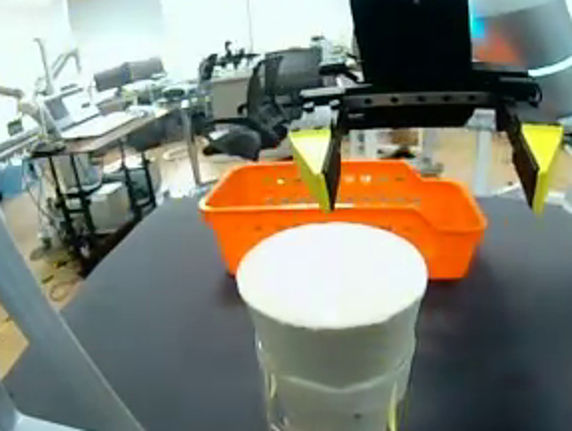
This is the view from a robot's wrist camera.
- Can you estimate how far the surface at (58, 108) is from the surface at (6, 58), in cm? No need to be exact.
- roughly 374 cm
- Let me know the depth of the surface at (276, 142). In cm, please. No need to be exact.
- roughly 234 cm
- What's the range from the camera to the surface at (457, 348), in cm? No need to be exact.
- roughly 33 cm
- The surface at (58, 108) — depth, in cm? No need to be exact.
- roughly 193 cm
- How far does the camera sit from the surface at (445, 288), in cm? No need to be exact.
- roughly 41 cm
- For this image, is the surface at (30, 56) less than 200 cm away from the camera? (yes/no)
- no
